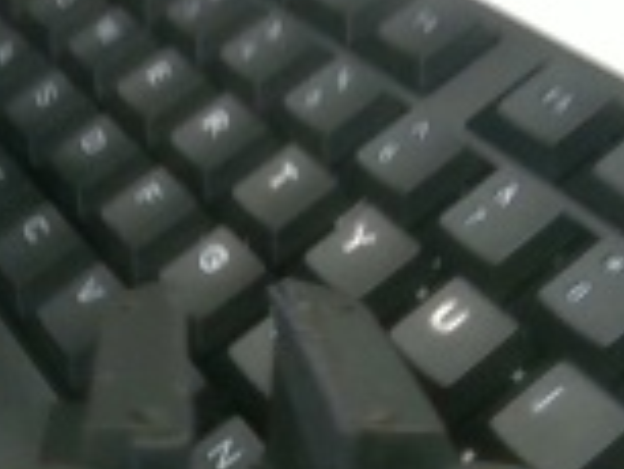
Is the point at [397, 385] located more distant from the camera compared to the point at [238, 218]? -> no
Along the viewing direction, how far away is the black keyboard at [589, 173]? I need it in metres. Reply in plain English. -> 0.144 metres from the camera.
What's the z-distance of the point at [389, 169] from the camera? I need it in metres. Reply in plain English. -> Maybe 0.149 metres.
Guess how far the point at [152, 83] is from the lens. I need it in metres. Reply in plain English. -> 0.170 metres from the camera.
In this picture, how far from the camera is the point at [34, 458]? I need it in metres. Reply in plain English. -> Somewhere near 0.116 metres.
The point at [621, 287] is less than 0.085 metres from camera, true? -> no
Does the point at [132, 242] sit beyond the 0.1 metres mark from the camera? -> yes
